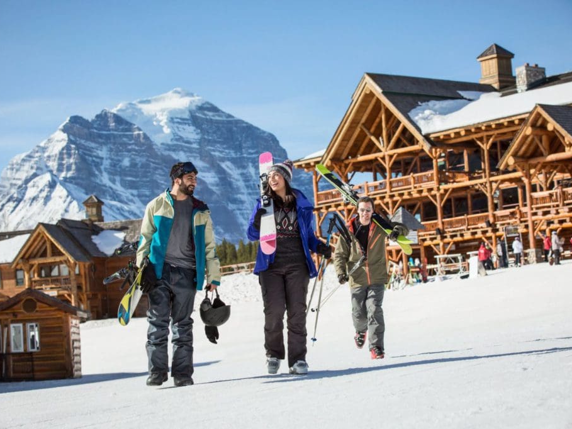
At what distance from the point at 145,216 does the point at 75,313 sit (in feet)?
30.3

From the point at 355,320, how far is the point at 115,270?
1825 inches

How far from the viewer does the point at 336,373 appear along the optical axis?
768 cm

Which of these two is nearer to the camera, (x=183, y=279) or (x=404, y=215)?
(x=183, y=279)

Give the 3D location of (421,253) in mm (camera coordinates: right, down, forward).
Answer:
(5634, 1612, 38896)

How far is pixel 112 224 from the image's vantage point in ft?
192

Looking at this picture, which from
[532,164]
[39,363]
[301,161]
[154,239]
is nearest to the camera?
[154,239]

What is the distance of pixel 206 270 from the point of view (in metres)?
8.21

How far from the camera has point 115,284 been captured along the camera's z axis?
5449cm

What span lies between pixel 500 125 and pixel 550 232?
643 cm

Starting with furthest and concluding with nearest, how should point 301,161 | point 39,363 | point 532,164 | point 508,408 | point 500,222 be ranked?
1. point 301,161
2. point 500,222
3. point 532,164
4. point 39,363
5. point 508,408

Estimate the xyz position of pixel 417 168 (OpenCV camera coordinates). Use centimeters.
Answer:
(615, -213, 4365)

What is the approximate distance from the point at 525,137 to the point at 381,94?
43.4ft

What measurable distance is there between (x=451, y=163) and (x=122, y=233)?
23.1 meters

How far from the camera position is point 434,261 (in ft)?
140

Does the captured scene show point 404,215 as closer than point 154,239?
No

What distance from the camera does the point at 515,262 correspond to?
3062cm

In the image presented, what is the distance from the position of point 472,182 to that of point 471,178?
211 cm

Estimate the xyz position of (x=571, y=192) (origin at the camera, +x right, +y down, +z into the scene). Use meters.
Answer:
(9.22, -0.72, 30.24)

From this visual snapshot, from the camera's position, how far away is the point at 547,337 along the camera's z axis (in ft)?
30.7

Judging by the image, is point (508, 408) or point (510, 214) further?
point (510, 214)

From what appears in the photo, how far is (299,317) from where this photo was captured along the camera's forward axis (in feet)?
26.7

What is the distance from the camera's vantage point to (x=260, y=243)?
26.7 feet
